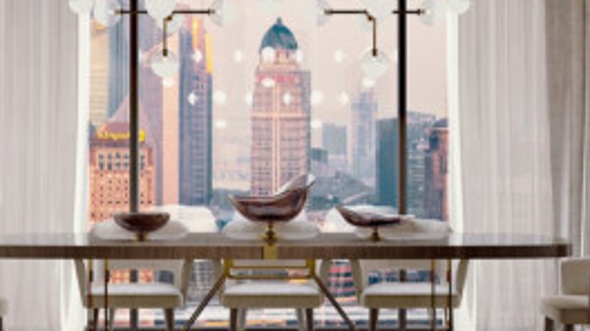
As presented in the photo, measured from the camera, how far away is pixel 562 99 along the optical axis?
5888mm

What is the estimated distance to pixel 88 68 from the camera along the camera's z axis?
601 centimetres

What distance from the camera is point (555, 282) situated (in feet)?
19.4

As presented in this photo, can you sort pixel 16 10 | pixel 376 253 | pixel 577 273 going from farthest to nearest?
1. pixel 16 10
2. pixel 577 273
3. pixel 376 253

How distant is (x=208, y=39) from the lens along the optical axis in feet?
19.7

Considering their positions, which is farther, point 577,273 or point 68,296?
point 68,296

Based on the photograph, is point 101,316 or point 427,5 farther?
point 101,316

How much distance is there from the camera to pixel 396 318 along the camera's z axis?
6.03 meters

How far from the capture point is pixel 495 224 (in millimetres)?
5893

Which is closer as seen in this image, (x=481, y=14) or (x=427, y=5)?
(x=427, y=5)

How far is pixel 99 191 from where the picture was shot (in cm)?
606

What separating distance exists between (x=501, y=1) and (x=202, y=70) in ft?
5.99

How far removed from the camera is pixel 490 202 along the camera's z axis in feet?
19.4

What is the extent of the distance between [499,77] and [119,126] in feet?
7.51

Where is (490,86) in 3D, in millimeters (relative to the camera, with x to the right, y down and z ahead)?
(1151, -468, 5965)

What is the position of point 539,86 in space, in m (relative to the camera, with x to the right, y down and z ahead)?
(1.44, -0.47, 5.96)

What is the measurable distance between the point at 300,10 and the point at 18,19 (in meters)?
1.66

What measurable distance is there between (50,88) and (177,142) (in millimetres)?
816

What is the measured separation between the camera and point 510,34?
19.6ft

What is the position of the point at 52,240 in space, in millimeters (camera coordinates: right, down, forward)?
(-937, 289, 3845)

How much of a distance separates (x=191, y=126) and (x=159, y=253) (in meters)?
2.47

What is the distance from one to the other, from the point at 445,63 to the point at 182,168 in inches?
67.6

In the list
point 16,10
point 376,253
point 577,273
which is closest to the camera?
point 376,253
